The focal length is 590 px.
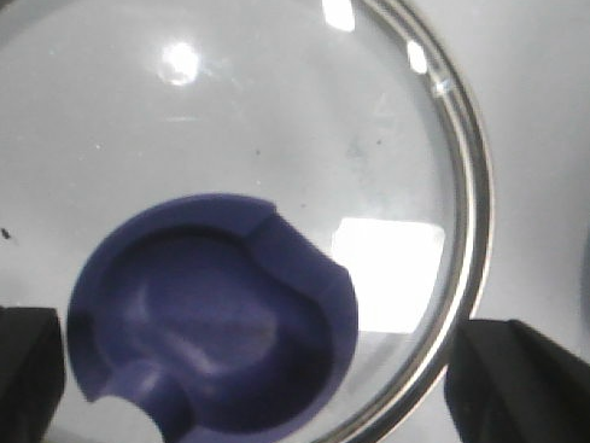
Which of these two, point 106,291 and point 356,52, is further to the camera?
point 356,52

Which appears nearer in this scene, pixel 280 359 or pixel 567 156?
pixel 280 359

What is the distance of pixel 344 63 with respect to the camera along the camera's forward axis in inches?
6.68

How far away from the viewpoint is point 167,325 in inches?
4.87

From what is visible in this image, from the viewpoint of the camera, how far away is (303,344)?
0.131 m

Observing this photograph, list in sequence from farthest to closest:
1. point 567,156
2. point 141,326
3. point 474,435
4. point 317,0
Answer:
1. point 567,156
2. point 317,0
3. point 141,326
4. point 474,435

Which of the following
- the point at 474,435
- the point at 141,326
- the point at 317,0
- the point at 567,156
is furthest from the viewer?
the point at 567,156

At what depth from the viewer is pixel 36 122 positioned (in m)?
0.157

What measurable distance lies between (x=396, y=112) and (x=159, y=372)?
0.102m

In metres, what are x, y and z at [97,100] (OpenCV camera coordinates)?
(-0.054, -0.033, 0.158)

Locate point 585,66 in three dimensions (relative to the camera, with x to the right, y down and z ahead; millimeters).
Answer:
(88, -47, 186)

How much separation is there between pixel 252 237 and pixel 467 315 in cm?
10.4

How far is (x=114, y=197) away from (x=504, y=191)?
0.397 feet

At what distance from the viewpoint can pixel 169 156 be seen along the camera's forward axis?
0.548ft

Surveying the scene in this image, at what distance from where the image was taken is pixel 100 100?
158mm

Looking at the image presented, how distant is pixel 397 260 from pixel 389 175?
2.8 cm

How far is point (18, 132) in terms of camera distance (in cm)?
15.6

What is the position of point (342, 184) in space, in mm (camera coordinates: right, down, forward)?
(14, -11, 180)

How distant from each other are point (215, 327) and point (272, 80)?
0.246ft

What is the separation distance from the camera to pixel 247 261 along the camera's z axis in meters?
0.122

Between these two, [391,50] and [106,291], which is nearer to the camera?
[106,291]

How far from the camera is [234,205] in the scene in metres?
0.114

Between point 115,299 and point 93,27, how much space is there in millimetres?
77
